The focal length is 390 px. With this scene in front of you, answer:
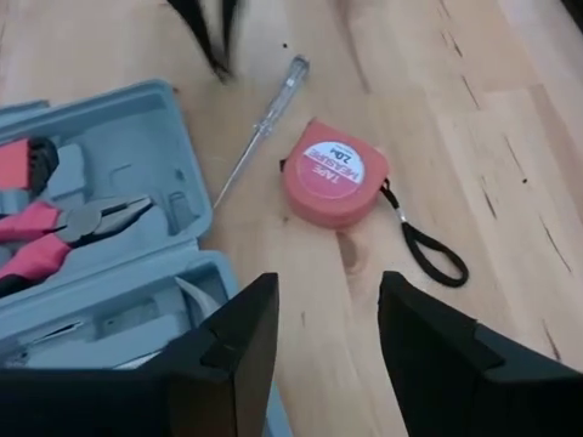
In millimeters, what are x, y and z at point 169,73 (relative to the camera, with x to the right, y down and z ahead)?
(-93, -111, 300)

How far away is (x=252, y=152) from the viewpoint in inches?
10.59

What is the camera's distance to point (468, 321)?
76 mm

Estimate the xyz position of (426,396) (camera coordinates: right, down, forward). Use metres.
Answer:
(0.026, 0.034, 0.075)

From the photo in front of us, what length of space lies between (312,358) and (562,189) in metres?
0.195

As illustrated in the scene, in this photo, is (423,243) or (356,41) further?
(356,41)

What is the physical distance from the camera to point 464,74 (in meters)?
0.298

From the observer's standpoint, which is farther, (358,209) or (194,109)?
(194,109)

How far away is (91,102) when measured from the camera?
26.1cm

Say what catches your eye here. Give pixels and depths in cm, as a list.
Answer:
- red tape measure (332,174): 23.9 cm
- thin screwdriver (260,123): 27.9 cm

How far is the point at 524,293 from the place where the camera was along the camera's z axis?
22.8cm

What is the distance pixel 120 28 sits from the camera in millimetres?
322

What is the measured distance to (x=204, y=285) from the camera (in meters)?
0.212

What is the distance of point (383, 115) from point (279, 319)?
0.524 ft

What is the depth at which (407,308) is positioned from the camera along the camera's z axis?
83 millimetres

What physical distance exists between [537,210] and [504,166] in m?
0.035

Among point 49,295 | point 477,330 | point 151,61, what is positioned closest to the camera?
point 477,330

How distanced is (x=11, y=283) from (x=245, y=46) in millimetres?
229
